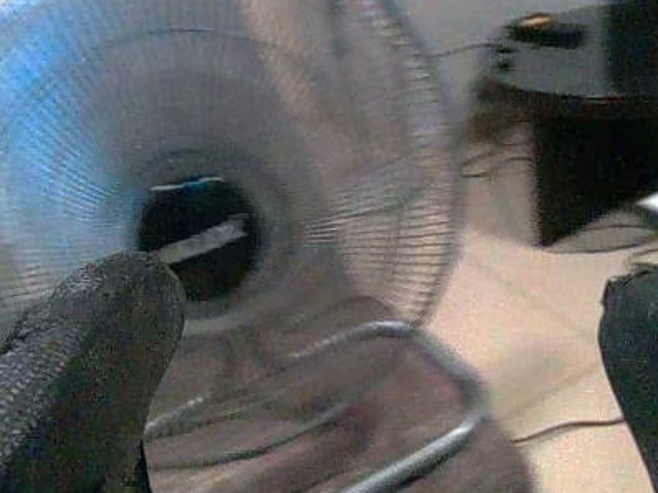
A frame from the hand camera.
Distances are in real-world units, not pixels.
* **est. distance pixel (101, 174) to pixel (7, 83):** 77 mm
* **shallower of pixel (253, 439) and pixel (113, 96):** pixel (113, 96)
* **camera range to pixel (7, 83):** 413 mm
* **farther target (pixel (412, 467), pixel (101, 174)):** pixel (412, 467)
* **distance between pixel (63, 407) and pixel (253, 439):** 586 mm
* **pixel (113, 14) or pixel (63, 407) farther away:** pixel (113, 14)
